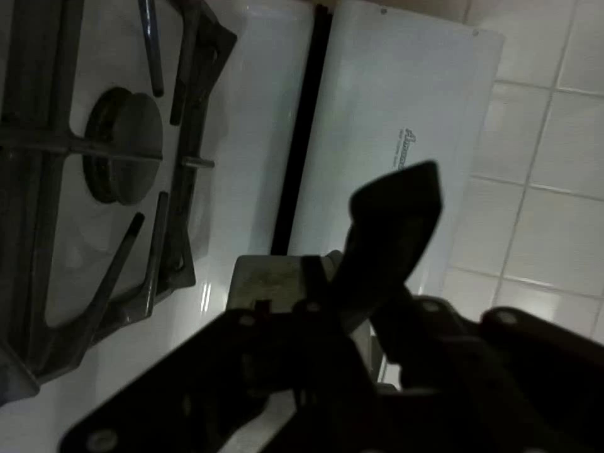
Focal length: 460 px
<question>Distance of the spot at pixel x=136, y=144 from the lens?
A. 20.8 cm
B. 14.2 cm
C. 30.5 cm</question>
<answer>C.</answer>
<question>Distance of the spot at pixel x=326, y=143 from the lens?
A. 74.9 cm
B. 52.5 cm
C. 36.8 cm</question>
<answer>B.</answer>
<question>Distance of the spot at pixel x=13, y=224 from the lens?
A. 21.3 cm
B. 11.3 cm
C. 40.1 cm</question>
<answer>A.</answer>
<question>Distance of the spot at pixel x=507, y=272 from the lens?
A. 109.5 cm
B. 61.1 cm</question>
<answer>B.</answer>
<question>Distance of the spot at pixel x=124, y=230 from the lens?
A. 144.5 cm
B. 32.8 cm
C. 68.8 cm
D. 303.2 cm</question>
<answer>B.</answer>
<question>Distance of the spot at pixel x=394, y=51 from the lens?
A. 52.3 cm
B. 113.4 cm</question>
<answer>A.</answer>
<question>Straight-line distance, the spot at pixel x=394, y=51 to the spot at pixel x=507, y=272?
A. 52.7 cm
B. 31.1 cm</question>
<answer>B.</answer>
